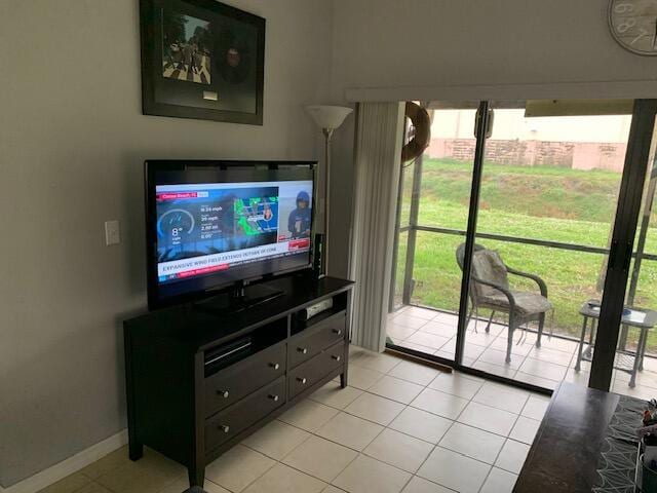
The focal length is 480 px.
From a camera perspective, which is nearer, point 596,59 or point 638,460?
point 638,460

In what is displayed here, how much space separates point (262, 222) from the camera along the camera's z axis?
263 centimetres

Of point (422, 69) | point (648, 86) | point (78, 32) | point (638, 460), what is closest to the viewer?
point (638, 460)

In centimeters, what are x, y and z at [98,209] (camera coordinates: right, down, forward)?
(-103, -17, 216)

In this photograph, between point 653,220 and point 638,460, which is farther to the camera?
point 653,220

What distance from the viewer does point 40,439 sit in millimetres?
2078

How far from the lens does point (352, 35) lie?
3436 millimetres

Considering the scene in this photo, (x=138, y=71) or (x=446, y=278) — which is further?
(x=446, y=278)

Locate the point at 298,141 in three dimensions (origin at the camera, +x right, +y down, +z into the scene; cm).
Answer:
(-21, -74, 340)

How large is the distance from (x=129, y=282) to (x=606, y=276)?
2667 millimetres

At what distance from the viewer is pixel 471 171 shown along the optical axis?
10.7 feet

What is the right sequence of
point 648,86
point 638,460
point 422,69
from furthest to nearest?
point 422,69 → point 648,86 → point 638,460

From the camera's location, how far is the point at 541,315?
130 inches

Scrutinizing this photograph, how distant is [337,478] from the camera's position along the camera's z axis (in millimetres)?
2277

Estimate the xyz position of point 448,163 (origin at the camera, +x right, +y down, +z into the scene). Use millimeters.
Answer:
(835, -577, 3377)

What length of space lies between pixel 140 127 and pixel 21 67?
0.55 meters

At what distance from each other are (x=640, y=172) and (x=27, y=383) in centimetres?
321

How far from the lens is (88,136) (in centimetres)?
207

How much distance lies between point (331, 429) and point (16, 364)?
5.10ft

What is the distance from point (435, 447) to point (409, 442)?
0.46 ft

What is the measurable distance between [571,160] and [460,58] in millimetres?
943

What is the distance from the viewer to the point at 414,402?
301 cm

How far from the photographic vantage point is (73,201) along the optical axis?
2057mm
